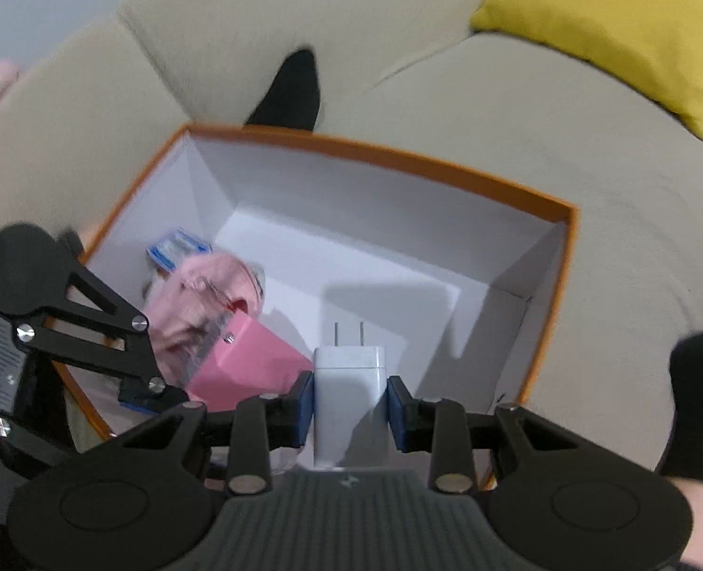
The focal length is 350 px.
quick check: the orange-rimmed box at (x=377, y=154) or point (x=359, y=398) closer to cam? point (x=359, y=398)
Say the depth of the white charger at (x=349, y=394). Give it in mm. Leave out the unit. 134
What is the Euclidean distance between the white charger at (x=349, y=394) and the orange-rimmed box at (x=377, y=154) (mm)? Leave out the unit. 127
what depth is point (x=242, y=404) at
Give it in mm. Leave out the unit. 92
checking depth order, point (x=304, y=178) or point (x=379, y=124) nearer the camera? point (x=304, y=178)
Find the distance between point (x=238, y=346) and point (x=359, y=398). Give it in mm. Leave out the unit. 95
